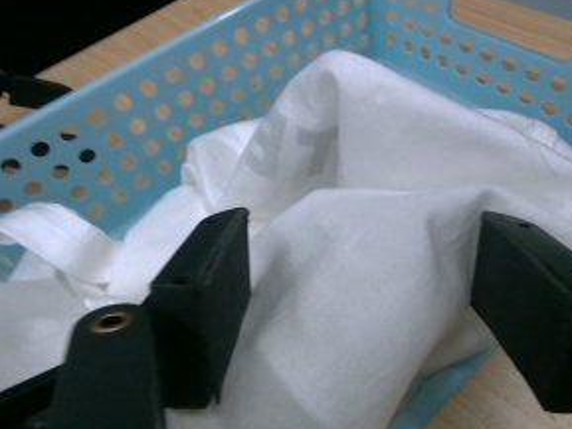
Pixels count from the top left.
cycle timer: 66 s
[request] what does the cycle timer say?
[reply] The cycle timer says 66 s.
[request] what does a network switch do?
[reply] It connects devices on a local network and forwards data to the right one.
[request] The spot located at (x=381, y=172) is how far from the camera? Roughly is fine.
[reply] 106 mm
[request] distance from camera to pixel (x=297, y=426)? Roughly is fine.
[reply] 77 mm
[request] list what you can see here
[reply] blue perforated basket, white fabric, black gripper fingers, wood-look surface
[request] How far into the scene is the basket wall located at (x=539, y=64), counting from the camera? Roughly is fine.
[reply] 217 mm
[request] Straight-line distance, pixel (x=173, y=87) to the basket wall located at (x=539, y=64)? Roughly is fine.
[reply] 198 mm
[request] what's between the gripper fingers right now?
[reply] white fabric
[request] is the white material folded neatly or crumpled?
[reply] It's crumpled and bunched up.
